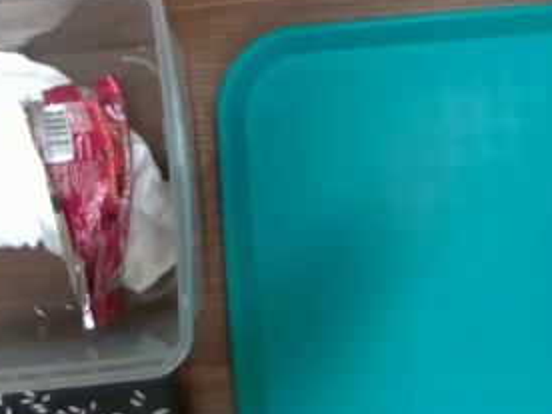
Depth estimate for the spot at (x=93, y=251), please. 0.363 m
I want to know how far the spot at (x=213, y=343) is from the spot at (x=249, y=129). 0.129 m
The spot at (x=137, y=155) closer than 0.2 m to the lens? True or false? false
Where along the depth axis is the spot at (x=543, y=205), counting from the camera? 0.373 m
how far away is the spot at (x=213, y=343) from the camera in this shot 0.394 m
